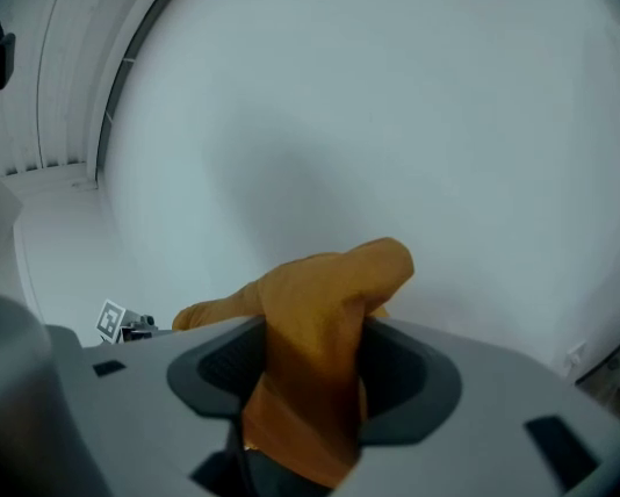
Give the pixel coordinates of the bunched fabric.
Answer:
[311,372]

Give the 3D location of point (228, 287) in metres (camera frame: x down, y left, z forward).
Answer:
(0.128, 0.263, 0.535)

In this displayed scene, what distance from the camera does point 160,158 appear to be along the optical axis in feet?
1.707

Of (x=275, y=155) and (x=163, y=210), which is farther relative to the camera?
(x=163, y=210)

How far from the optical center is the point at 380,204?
289 millimetres

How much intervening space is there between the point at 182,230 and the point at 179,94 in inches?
19.76

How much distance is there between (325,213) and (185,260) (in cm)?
60.2

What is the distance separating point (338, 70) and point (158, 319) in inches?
62.66

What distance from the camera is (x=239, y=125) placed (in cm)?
34.7

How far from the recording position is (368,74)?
215 millimetres

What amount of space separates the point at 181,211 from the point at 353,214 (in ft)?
1.924

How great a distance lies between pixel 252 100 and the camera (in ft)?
1.027

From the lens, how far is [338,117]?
26.5cm

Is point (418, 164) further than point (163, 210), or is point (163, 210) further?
point (163, 210)

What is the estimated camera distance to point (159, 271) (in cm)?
70.9

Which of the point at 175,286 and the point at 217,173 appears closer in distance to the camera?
the point at 217,173

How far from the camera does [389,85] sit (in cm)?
21.0

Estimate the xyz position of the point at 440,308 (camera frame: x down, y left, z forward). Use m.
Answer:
(0.124, -0.258, 0.296)
